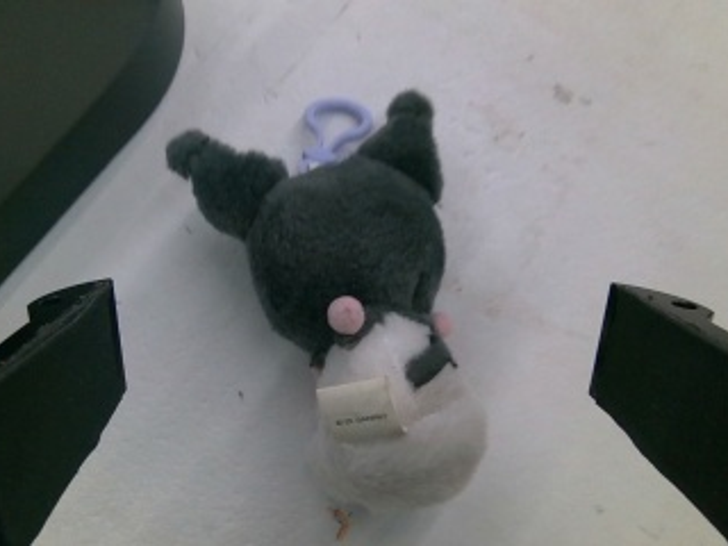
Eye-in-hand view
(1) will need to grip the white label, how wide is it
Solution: Around 17 mm
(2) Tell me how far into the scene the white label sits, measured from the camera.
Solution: Around 117 mm
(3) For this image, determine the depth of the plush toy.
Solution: Around 137 mm
